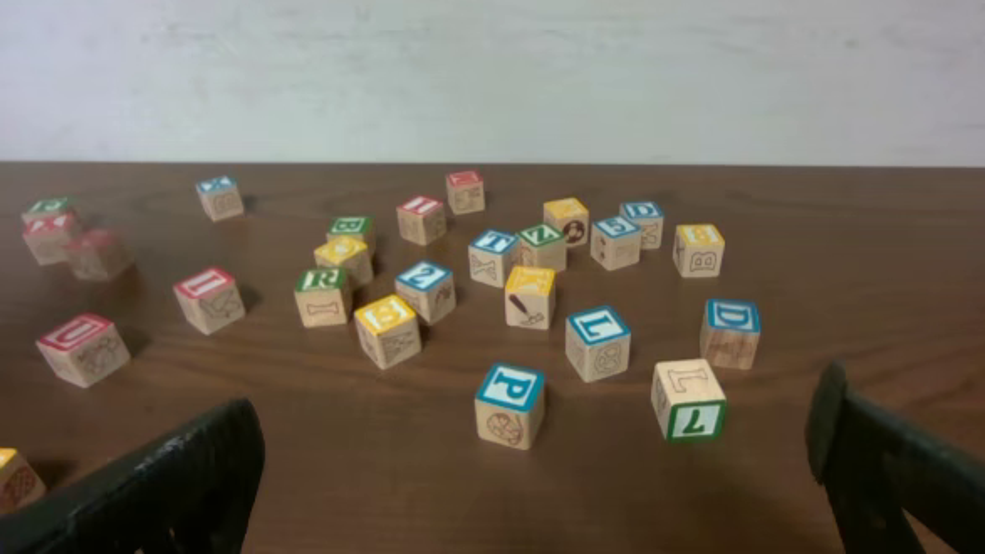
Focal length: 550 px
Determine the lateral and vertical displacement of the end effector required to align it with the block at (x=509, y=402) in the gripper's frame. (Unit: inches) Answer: The in-plane displacement from the gripper axis to the block at (x=509, y=402) amounts to 0.5 inches left and 4.6 inches down.
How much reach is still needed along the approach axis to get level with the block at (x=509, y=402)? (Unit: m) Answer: Along where the gripper points, the separation between its tips and the block at (x=509, y=402) is 0.152 meters.
